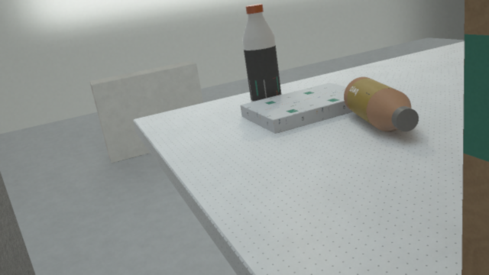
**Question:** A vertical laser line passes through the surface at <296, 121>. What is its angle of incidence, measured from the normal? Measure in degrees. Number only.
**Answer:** 90

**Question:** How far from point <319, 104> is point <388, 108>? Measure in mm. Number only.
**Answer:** 149

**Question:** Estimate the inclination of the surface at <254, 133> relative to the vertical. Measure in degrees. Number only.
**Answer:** 90

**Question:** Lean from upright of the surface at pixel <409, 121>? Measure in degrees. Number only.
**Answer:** 0

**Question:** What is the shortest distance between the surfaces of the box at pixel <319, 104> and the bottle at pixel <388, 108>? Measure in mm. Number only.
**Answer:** 7

